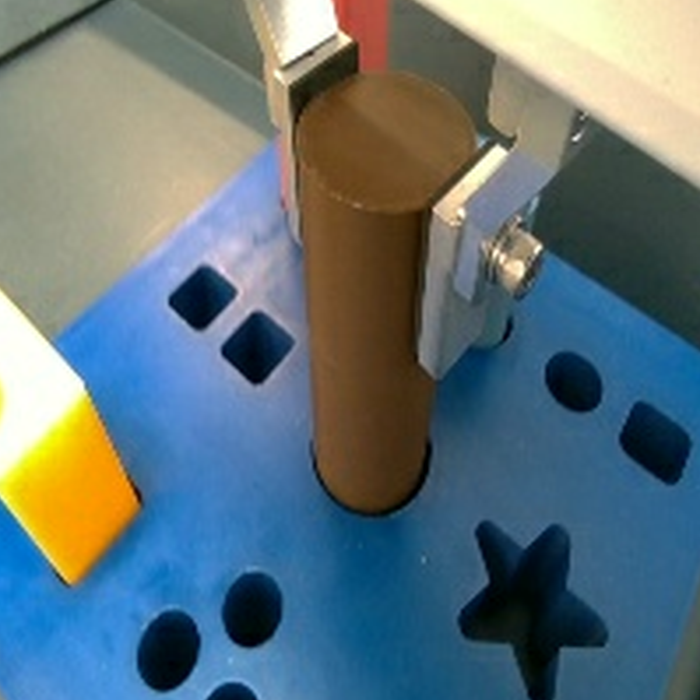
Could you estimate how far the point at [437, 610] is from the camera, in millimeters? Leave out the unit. 169
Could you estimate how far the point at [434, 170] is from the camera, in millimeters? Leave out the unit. 118
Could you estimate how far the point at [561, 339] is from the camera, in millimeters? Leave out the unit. 222
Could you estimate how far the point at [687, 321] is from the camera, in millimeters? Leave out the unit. 275
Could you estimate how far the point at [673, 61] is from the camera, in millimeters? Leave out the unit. 64
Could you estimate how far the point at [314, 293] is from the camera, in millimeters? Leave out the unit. 138
